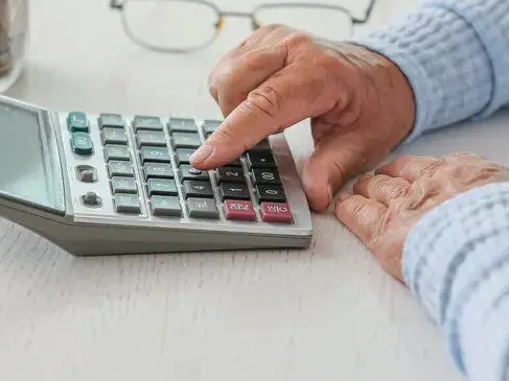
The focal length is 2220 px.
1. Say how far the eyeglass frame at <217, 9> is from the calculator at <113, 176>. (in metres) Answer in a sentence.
distance from the eyeglass frame at <217, 9> to the calculator at <113, 176> is roughly 0.27m
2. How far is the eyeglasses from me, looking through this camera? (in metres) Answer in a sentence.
Relative to the camera, the eyeglasses sits at a depth of 1.21m.
